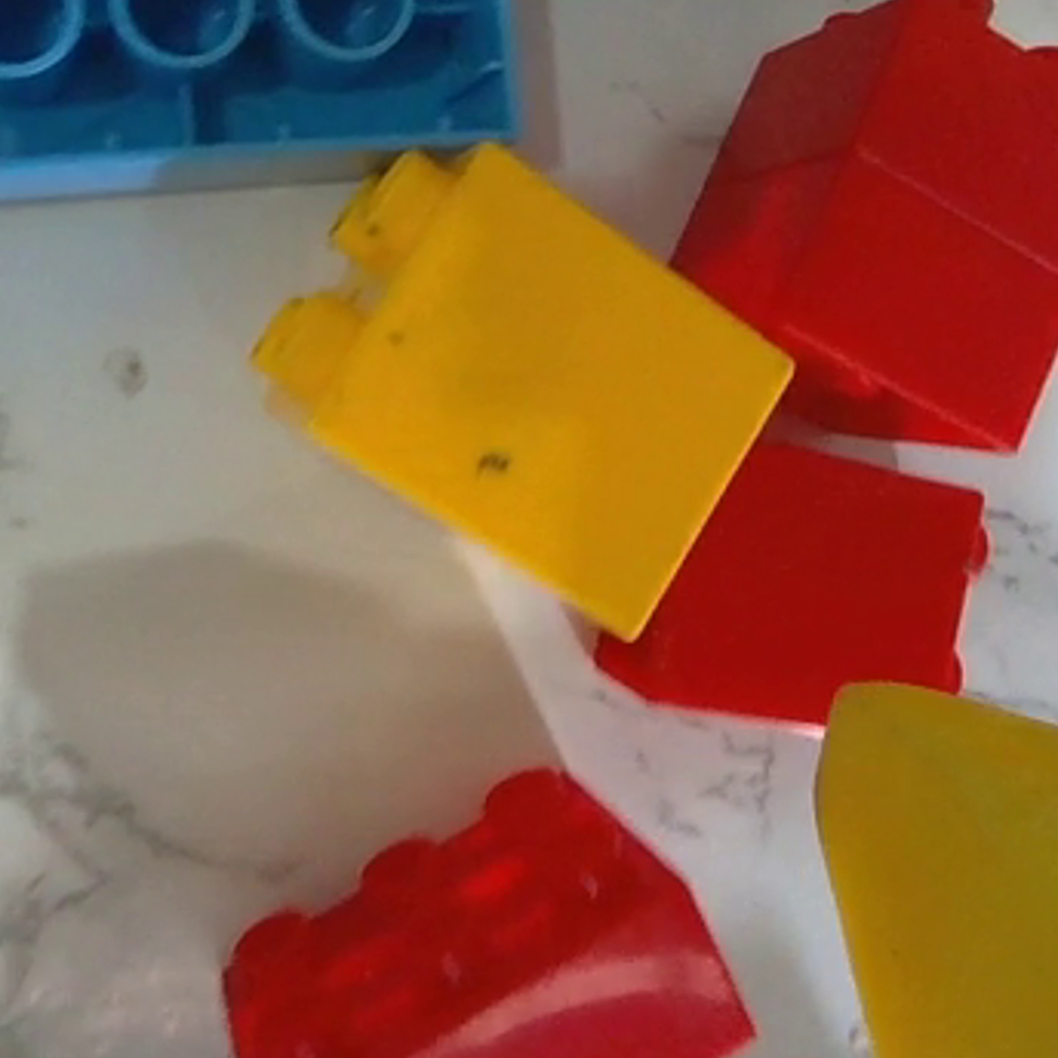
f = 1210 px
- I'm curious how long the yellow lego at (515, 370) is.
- around 4.4 centimeters
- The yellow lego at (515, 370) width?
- around 3.1 centimeters
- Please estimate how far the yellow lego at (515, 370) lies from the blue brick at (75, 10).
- around 5.2 centimeters
